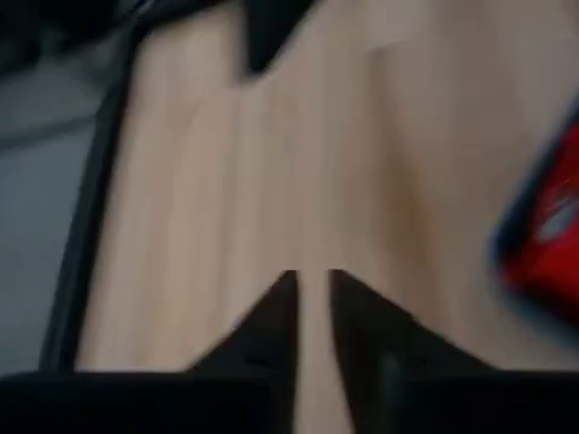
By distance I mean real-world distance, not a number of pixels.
Compute the norm of the vector from point 161,213 to point 25,132. No need to be exact. 2.2 m
Which object has the greater depth, point 142,332 or point 16,326? Point 16,326
distance from camera to point 161,213? No need to be exact. 0.3 m
Measure how far point 142,332 and point 88,80 are from each other. No need to be exact. 2.1 m
For point 92,63 and point 227,144, which is farther from the camera? Point 92,63
Find the depth of point 88,80. No need to be exact. 2.0 m
Along the viewing direction, how far away is point 25,132? No need to be exact. 2.0 m
